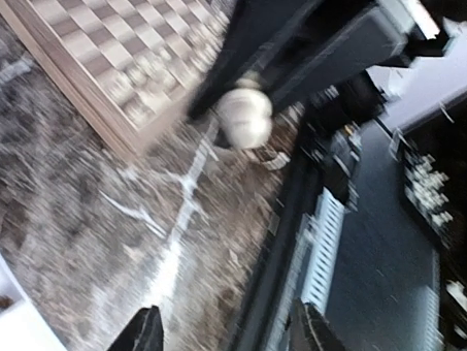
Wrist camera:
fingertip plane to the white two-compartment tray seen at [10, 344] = 5.8 cm.
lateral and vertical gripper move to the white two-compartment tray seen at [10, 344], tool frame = Left 15.9 cm / down 14.0 cm.
